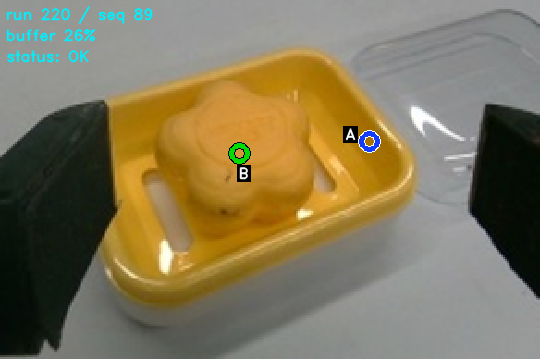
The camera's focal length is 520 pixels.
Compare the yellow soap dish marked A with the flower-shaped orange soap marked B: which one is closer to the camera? The flower-shaped orange soap
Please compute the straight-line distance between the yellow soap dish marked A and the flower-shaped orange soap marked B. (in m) 0.068 metres
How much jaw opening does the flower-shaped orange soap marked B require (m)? 0.061 metres
